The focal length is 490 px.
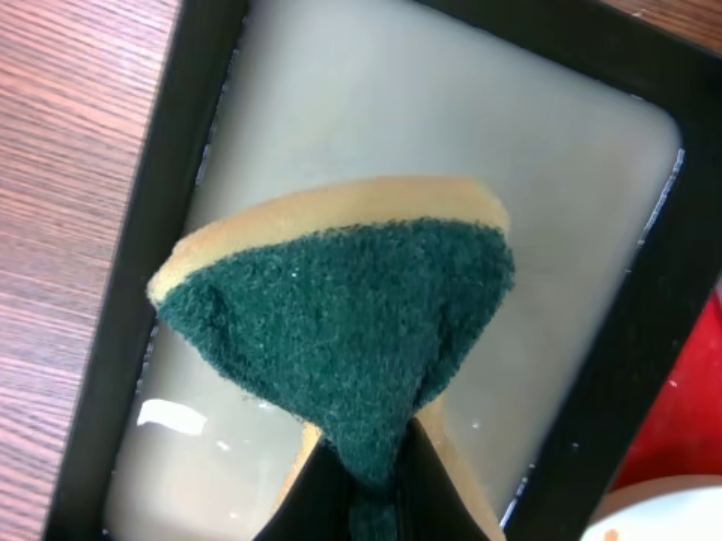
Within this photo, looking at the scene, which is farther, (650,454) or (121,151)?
(650,454)

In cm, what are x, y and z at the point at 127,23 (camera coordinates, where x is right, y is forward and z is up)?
(-8.4, 17.8, 8.9)

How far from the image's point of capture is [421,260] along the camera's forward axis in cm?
7.1

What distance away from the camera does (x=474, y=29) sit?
17.5cm

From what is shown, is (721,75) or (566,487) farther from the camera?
(566,487)

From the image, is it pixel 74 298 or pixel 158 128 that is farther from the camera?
pixel 74 298

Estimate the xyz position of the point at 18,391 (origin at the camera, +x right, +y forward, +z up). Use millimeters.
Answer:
(-144, 208, -51)

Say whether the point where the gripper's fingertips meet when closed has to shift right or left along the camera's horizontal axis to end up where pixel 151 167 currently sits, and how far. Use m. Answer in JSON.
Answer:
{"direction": "left", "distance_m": 0.066}

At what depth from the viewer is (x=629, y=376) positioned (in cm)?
17.9

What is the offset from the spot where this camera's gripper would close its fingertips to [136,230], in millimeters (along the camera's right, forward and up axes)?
(-74, 62, 47)

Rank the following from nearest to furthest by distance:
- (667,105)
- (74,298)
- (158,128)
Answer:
(158,128), (667,105), (74,298)

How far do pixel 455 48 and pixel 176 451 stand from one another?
198 mm

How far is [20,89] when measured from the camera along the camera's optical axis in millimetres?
182

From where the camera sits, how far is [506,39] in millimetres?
175

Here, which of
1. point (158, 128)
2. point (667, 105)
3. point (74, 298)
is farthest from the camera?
point (74, 298)

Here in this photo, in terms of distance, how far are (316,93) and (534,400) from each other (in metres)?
0.154

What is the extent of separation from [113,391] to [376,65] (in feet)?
0.510

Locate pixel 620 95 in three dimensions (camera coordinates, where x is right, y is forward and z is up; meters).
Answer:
(0.098, 0.180, 0.066)

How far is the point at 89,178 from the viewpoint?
0.620 ft

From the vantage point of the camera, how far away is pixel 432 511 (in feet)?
0.199

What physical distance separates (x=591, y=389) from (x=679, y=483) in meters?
0.067

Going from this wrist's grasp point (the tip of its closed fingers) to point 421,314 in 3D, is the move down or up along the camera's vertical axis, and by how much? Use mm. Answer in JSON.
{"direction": "up", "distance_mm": 27}

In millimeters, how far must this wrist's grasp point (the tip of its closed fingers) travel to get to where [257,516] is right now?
153

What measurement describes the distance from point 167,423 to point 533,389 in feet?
0.511

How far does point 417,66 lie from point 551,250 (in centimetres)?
8.8

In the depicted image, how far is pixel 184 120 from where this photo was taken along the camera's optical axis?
6.34 inches

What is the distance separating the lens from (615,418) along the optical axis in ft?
0.587
